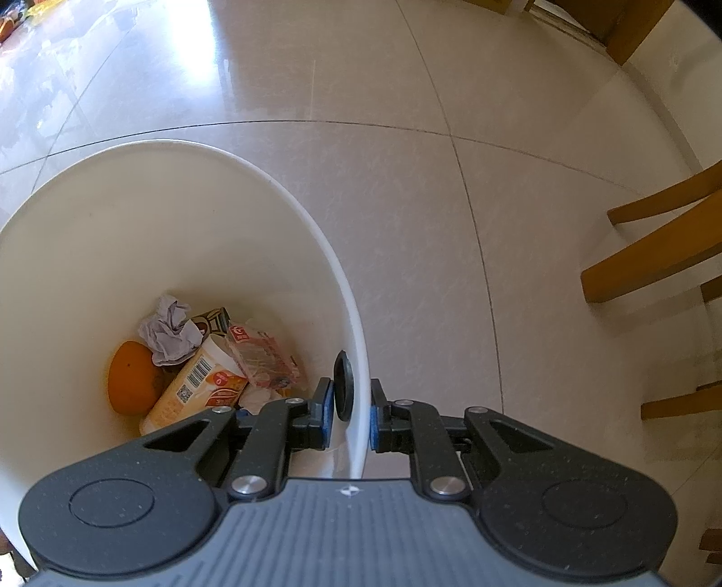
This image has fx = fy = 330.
Operator: What distance is the surface at <577, 212> from the camera at? No need to be exact. Tell me briefly.
Robot: The surface at <577, 212> sits about 493 mm away.
Operator: Please tell me whether the surface at <348, 94> or the surface at <355, 235> is farther from the camera. Tell me briefly.
Robot: The surface at <348, 94> is further.
Operator: how far is it the surface at <355, 235> to the surface at <469, 144>
No need to be exact. Tell me briefly.
Robot: They're about 271 mm apart.
